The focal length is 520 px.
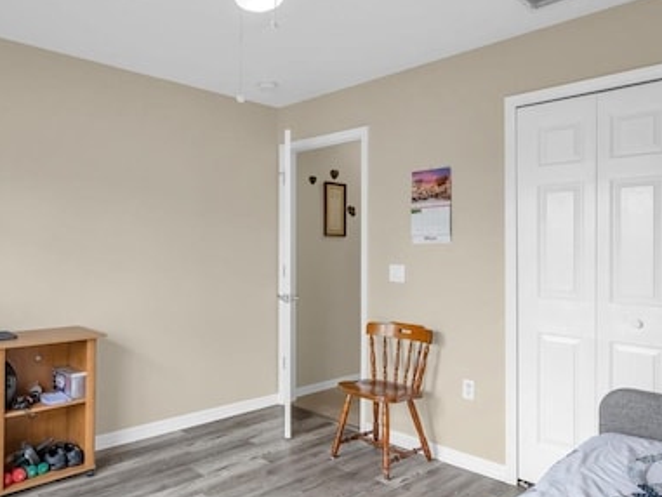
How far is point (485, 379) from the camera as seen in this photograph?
3.27 m

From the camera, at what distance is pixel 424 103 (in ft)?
11.7

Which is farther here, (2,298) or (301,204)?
(301,204)

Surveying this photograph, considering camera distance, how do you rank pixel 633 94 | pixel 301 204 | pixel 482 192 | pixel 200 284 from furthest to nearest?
pixel 301 204 > pixel 200 284 > pixel 482 192 > pixel 633 94

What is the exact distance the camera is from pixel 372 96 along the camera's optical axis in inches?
152

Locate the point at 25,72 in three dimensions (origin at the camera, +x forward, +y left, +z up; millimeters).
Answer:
(2945, 1875, 1083)

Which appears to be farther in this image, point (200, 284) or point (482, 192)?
point (200, 284)

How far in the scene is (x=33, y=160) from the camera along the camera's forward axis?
117 inches

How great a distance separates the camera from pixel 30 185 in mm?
2960

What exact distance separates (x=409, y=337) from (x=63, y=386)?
7.23 ft

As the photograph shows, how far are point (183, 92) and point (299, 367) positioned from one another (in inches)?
103

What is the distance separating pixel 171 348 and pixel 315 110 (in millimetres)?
2206

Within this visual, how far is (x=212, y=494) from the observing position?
9.07 feet

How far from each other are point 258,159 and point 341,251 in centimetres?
134

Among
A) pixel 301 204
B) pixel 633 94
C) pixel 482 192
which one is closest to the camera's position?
pixel 633 94

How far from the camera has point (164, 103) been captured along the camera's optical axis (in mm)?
3670

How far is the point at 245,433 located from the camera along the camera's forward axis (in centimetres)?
372

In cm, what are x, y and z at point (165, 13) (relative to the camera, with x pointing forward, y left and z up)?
(263, 87, 124)

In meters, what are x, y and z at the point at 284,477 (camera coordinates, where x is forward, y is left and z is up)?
(3.03, 0.29, -1.35)

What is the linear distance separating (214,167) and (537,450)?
2.88m

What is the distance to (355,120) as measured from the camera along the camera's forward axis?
156 inches

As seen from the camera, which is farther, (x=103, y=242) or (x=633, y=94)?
(x=103, y=242)

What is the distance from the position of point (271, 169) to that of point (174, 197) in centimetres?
102
